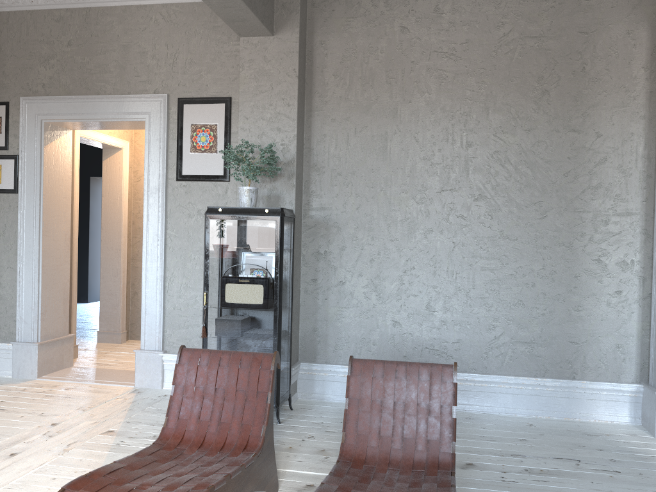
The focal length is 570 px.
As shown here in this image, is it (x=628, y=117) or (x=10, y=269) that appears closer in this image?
(x=628, y=117)

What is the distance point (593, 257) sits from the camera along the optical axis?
4084 millimetres

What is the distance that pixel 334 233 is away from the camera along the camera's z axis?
14.5 feet

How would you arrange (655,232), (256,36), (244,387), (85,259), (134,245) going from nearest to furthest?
(244,387), (655,232), (256,36), (134,245), (85,259)

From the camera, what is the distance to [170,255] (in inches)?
183

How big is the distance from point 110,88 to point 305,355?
8.98 ft

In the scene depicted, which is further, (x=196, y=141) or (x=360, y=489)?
(x=196, y=141)

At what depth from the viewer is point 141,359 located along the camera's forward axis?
183 inches

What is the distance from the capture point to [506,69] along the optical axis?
417 cm

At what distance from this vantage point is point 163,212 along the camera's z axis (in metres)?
4.63

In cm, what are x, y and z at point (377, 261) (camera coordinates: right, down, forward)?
(19, 12, 435)

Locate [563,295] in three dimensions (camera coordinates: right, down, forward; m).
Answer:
(1.53, 0.36, 4.12)

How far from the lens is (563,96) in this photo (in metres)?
4.11

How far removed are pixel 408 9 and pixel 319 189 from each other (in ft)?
4.99

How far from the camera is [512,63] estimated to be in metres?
4.16

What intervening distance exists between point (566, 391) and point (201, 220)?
3.08m

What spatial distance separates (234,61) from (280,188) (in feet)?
3.78

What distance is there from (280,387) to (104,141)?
3665 mm

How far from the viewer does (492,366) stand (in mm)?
4215

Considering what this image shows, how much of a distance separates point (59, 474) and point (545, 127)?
377 cm

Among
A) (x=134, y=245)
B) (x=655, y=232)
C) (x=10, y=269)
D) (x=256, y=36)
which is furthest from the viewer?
(x=134, y=245)

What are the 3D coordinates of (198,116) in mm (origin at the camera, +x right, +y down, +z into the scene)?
(-1245, -1042, 4580)

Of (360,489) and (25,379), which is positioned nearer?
(360,489)
